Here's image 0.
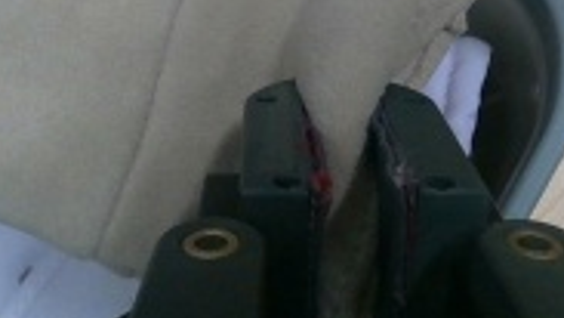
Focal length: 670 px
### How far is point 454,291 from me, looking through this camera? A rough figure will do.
The depth is 78 mm.

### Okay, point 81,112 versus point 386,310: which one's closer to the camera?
Closer: point 386,310

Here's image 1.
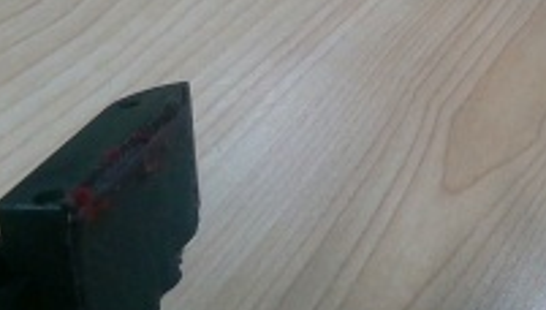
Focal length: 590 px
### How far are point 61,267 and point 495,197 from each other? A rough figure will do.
Approximately 108 mm.

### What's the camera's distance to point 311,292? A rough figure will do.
Maybe 131 mm.

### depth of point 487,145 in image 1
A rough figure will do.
Its depth is about 152 mm.

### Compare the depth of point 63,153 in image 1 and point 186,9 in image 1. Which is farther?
Probably point 186,9 in image 1.

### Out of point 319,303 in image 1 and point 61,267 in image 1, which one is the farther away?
That's point 319,303 in image 1.

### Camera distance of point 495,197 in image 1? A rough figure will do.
Its depth is about 143 mm.

